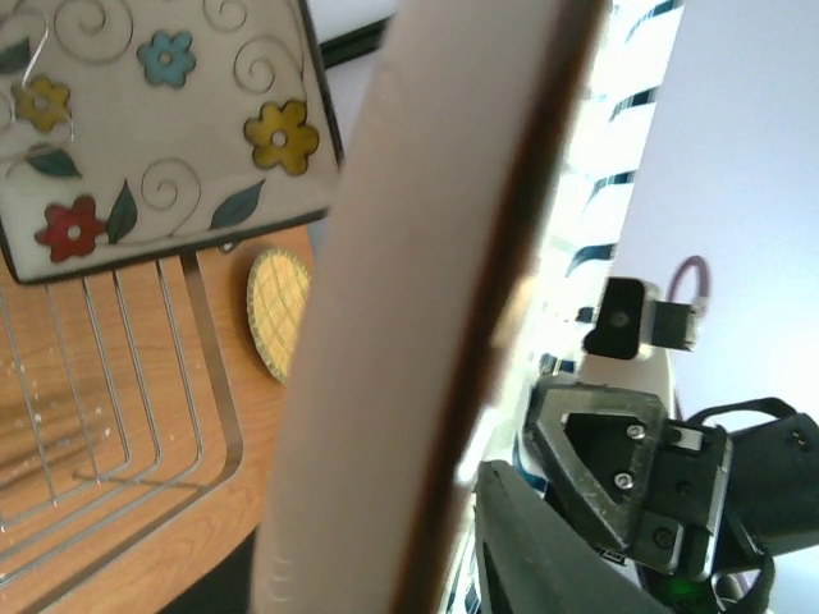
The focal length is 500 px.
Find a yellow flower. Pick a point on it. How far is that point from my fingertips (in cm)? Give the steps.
Where the fingertips would meet: pixel (412, 491), depth ~ 9.5 cm
Yellow flower: pixel (283, 140), depth ~ 31.8 cm
Forward = object depth - fingertip depth = 31.8 - 9.5 = 22.3 cm
Right of the fingertips ~ -7.9 cm
Down from the fingertips ~ -14.2 cm
Straight-line distance = sqrt(forward**2 + right**2 + down**2) = sqrt(22.3**2 + (-7.9)**2 + (-14.2)**2) = 27.6 cm
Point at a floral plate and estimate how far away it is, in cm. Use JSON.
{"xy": [169, 128], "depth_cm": 31.1}
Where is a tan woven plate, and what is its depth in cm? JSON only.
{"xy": [279, 278], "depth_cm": 63.7}
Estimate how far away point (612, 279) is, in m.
0.253
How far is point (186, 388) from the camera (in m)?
0.438
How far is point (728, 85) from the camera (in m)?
0.661
